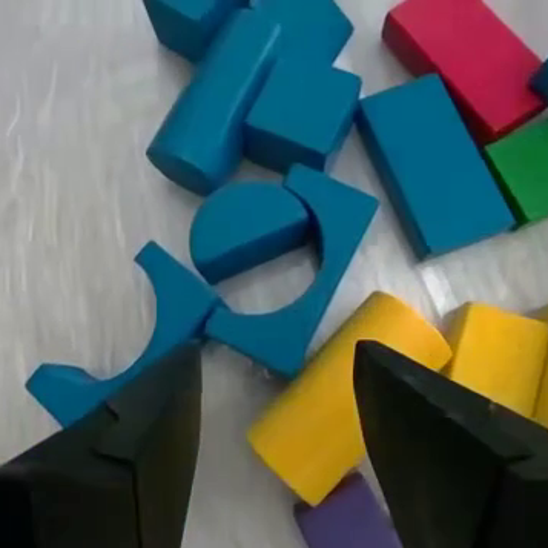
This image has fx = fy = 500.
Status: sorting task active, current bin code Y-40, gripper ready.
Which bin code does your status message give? The bin code is Y-40.
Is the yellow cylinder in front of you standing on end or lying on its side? The yellow cylinder is lying on its side.
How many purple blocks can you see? There is one purple block.
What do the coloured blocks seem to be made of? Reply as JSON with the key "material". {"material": "painted wood"}
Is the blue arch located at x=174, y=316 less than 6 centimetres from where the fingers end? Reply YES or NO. YES
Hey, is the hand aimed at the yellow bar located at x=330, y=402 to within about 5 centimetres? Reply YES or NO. YES
